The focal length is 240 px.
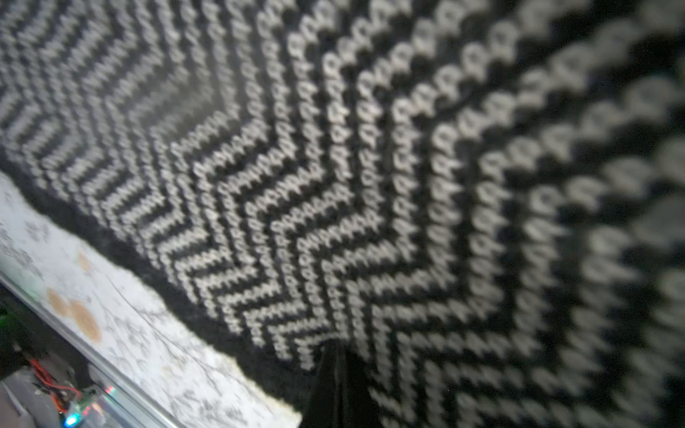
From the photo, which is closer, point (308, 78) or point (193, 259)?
point (308, 78)

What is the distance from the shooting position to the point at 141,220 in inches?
4.36

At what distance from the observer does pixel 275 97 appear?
66 mm

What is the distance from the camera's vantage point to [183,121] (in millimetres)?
82

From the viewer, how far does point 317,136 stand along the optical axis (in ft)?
0.216

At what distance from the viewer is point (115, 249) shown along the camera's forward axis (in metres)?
0.132

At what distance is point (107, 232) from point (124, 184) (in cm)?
4.3

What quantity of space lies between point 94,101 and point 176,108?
4.8 centimetres

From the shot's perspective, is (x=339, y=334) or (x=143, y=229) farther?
(x=143, y=229)

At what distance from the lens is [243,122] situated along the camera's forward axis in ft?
0.239

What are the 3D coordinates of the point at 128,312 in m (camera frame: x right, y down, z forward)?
(-0.145, 0.063, 0.165)

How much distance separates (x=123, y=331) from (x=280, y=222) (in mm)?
185

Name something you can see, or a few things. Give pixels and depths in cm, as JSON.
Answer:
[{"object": "fabric", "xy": [334, 186], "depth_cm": 7.0}]

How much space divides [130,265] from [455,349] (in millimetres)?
162

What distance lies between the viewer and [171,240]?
10.7cm

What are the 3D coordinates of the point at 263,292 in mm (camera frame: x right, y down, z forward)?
(-31, 30, 98)

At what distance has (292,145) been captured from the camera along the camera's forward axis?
7.0 cm

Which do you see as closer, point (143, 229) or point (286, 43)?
point (286, 43)
